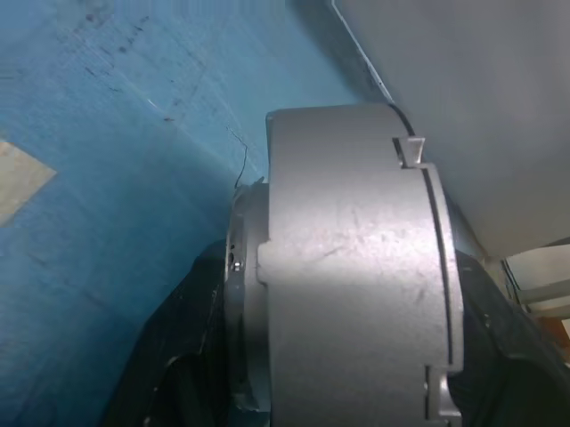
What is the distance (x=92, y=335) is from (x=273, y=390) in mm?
45

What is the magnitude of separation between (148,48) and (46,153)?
65mm

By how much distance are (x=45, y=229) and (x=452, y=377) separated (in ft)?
0.30

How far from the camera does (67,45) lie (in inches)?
3.99

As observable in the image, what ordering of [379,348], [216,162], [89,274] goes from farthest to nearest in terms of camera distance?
[216,162] → [89,274] → [379,348]

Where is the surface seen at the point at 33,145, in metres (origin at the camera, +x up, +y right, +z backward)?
(0.018, -0.062, -0.084)

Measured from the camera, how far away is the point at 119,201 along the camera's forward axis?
96 mm

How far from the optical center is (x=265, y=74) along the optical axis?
20.7 cm

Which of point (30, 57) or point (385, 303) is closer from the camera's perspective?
point (385, 303)

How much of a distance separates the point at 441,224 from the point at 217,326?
46 millimetres

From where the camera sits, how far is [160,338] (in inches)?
2.49

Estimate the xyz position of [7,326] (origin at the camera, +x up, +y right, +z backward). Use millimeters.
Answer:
(-21, -54, -67)

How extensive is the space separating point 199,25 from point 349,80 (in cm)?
24.3

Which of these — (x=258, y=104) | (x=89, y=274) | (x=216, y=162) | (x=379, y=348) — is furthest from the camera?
(x=258, y=104)

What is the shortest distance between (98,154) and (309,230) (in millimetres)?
70

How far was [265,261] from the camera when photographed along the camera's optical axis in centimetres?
6.1

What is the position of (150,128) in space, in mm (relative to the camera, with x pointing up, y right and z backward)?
(30, -46, -116)

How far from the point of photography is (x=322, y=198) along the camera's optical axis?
6.5cm

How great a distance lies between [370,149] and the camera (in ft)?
0.23

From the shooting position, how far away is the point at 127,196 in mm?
99

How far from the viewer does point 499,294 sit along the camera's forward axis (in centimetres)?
7.0

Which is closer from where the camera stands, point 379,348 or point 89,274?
point 379,348

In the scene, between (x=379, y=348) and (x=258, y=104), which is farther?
(x=258, y=104)
